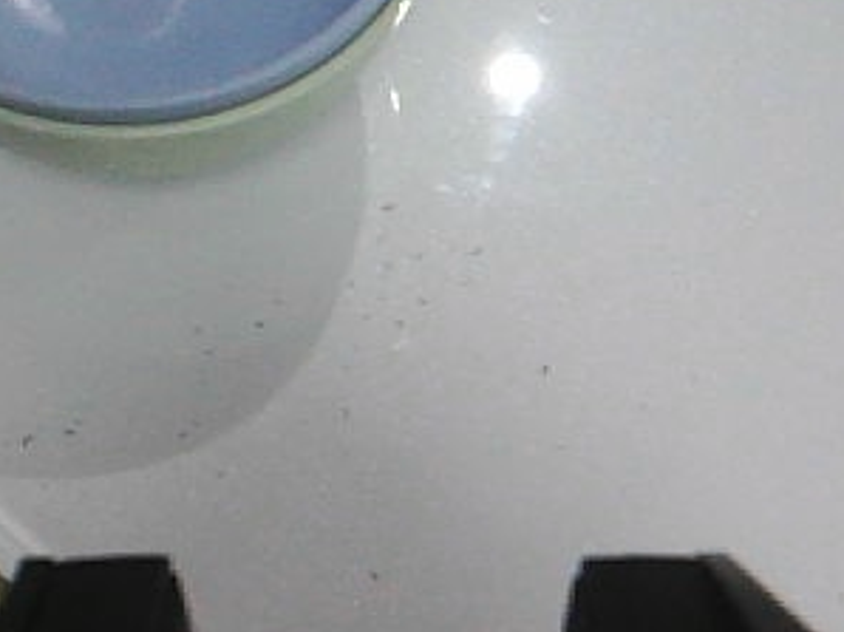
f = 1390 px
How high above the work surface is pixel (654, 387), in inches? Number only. 0.0
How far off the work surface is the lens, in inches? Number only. 11.6
